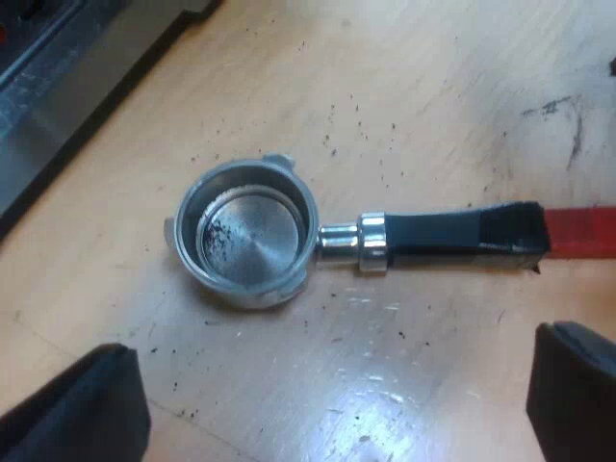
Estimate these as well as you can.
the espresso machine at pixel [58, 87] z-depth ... 25 cm
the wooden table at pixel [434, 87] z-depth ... 32 cm
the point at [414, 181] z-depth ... 29 cm
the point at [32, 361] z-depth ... 25 cm
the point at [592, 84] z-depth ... 32 cm
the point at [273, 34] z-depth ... 33 cm
